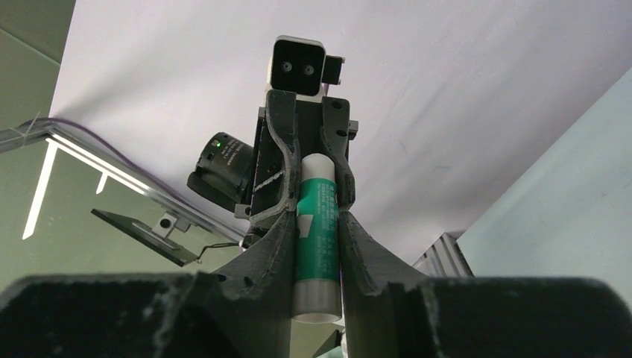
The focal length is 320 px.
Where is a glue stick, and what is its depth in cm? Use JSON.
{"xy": [317, 309], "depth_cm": 10.8}
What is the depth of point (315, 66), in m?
0.26
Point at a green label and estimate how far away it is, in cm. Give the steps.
Pixel: (317, 209)
Opposite edges: (299, 229), (335, 229)
Apparent span = 335 - 299 = 36 px
True span: about 1.4 cm
Depth = focal length * true span / apparent span = 320 * 1.4 / 36 = 12.4 cm
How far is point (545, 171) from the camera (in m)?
0.57
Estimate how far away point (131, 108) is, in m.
0.70
